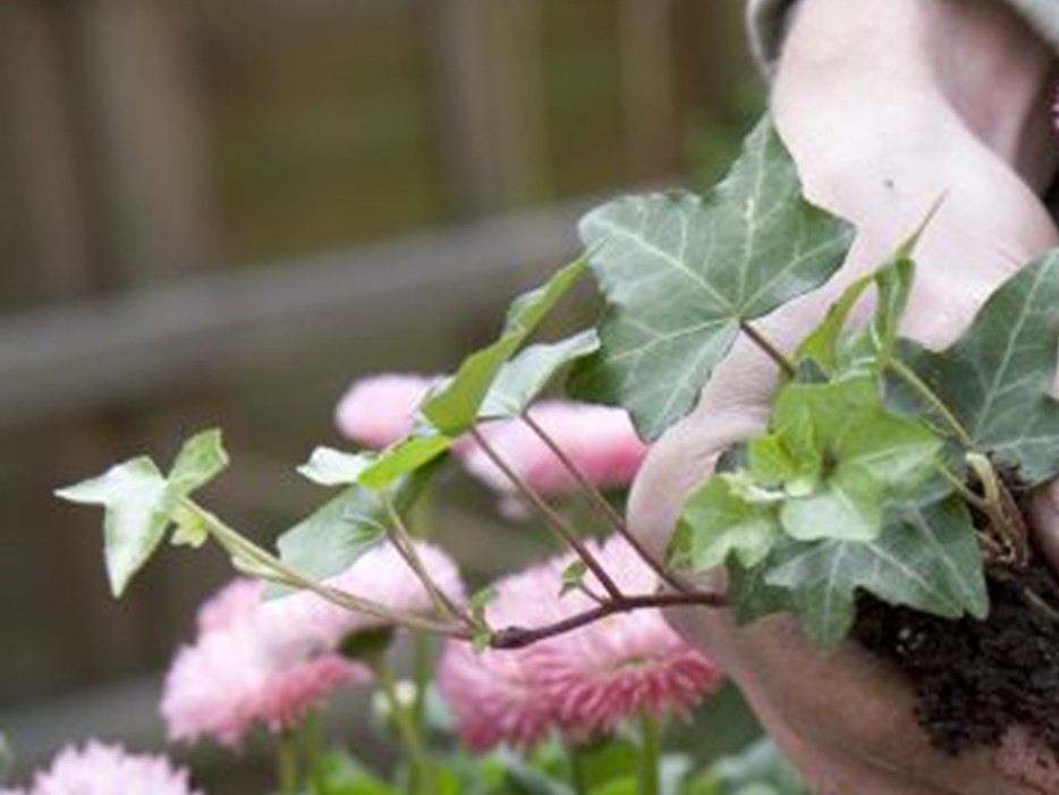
From the camera, how far is the green leaf at [700, 277]?
A: 755 mm B: 423 mm
A
Less than 600 mm between the lens and the point at [960, 272]?
A: Yes B: No
B
What is the depth value of the point at [943, 284]?
A: 425 mm B: 790 mm
B
How far apart are the green leaf at [700, 277] and the point at [877, 162] in real space, point to point?
A: 69 mm B: 101 mm
A
Depth to the point at [906, 491], please.
A: 173 mm B: 734 mm C: 356 mm
B
